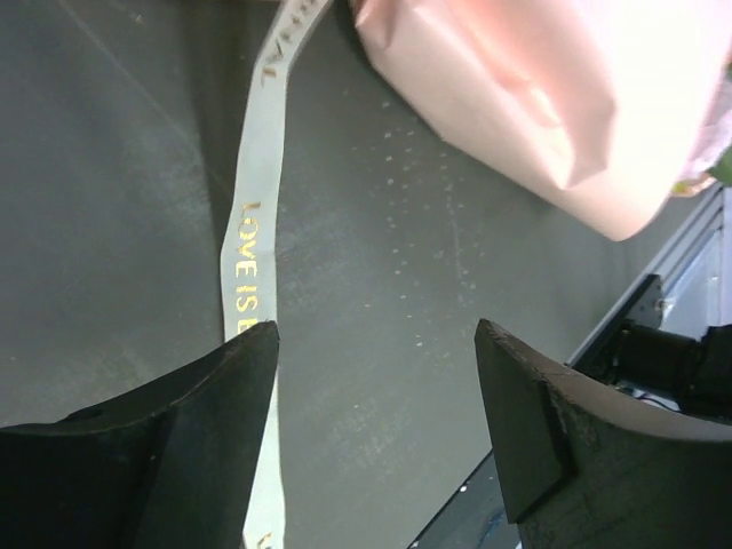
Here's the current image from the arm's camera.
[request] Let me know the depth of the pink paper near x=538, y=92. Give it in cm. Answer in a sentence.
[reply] The pink paper near x=538, y=92 has a depth from the camera of 19.7 cm.
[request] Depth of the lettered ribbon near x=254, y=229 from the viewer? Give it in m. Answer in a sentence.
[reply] In camera coordinates, the lettered ribbon near x=254, y=229 has a depth of 0.196 m.
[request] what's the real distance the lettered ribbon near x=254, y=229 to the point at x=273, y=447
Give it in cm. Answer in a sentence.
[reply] The 3D distance between the lettered ribbon near x=254, y=229 and the point at x=273, y=447 comes to 11.0 cm.
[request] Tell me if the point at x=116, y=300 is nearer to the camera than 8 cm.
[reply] no
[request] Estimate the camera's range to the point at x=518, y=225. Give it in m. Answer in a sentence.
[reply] Along the camera's viewing axis, the point at x=518, y=225 is 0.319 m out.
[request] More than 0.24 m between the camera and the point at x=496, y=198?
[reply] yes
